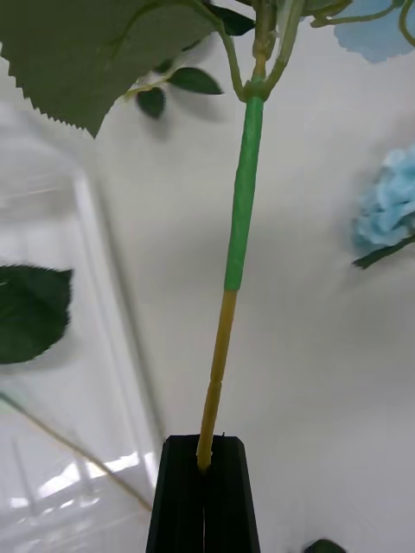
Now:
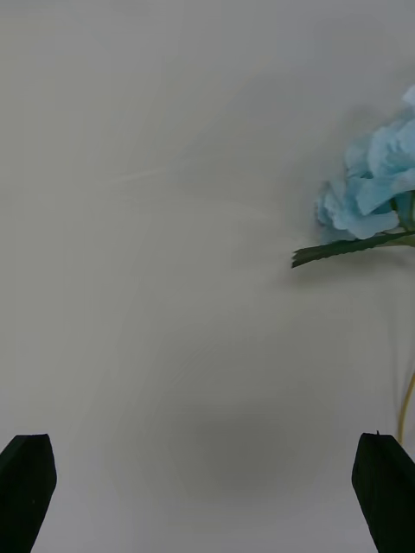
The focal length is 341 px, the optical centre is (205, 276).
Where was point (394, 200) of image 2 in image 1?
[400, 220]
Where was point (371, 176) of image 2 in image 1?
[383, 210]
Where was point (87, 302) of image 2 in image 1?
[234, 330]
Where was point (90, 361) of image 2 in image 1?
[243, 369]
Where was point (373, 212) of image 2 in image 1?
[391, 229]
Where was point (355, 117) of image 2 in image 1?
[357, 177]
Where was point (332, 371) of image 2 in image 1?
[393, 337]
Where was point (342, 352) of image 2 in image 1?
[395, 321]
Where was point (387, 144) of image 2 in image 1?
[387, 191]
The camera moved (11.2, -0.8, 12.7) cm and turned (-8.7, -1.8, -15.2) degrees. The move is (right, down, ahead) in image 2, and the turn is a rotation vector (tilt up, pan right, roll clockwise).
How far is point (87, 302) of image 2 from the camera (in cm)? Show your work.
Match in image 1: (234, 330)
Lens distortion: small
With the camera's turn undone = (234, 330) rotated by (8.7, 1.8, 15.2) degrees = (236, 285)
Parallax in x = 236 − 87 = 149 px
Pixels from centre = 236 − 205 = 31 px
Depth = (focal length × move right − pixels from centre × move ahead) / parallax = (341 × 11.2 − 31 × 12.7) / 149 = (3819.2 − 393.7) / 149 = 3425.5 / 149 = 23.0 cm
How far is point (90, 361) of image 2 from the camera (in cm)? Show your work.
Match in image 1: (243, 369)
Lens distortion: small
With the camera's turn undone = (243, 369) rotated by (8.7, 1.8, 15.2) degrees = (234, 324)
Parallax in x = 234 − 90 = 144 px
Pixels from centre = 234 − 205 = 29 px
Depth = (focal length × move right − pixels from centre × move ahead) / parallax = (341 × 11.2 − 29 × 12.7) / 144 = (3819.2 − 368.3) / 144 = 3450.9 / 144 = 24.0 cm
